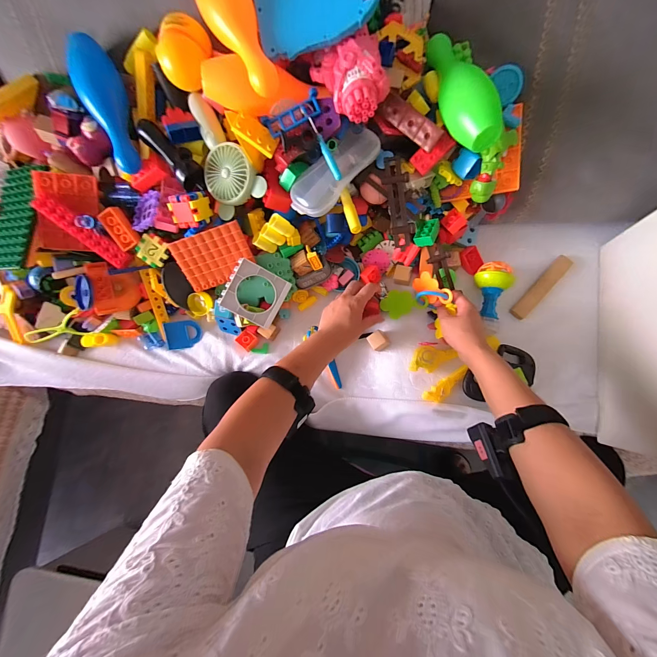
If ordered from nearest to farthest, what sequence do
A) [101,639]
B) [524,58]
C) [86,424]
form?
[101,639] → [524,58] → [86,424]

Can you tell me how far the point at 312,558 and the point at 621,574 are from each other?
231 millimetres

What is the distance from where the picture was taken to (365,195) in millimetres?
496

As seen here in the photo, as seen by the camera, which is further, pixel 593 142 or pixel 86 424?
pixel 86 424

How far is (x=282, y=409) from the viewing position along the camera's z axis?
36.0cm

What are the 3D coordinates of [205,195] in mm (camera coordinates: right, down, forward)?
(-204, -221, 480)

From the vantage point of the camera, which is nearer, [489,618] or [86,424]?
[489,618]

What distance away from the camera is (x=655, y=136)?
1.483ft

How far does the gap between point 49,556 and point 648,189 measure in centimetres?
171.4

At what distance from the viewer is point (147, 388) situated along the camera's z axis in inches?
23.11

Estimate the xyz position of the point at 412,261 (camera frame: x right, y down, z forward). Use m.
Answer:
(0.161, -0.129, 0.559)

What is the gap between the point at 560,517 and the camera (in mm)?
283

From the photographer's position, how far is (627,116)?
1.485 feet

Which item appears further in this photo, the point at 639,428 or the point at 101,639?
the point at 639,428

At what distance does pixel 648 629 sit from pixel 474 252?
1.668 feet

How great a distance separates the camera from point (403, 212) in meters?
0.466

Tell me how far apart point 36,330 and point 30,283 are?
0.301 feet

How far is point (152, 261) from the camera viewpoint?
0.503 meters

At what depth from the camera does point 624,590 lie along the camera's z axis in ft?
0.671

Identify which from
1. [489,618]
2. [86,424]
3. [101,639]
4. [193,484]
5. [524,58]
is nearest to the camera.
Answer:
[101,639]

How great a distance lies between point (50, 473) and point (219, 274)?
2.559 ft

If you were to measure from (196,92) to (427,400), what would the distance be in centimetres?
63.3

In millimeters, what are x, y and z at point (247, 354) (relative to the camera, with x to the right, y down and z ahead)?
(-158, 51, 566)
